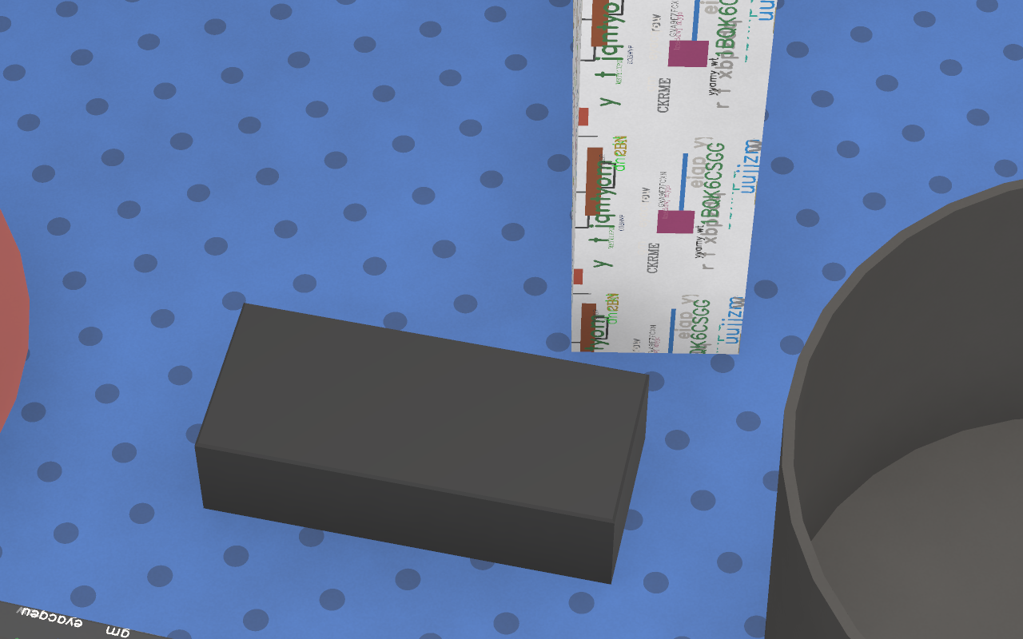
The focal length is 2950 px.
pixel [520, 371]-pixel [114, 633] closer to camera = Pixel [114, 633].
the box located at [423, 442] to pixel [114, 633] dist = 26.8cm.
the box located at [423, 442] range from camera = 85.4cm.
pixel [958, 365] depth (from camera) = 86.4cm.
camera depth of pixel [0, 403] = 88.2cm.
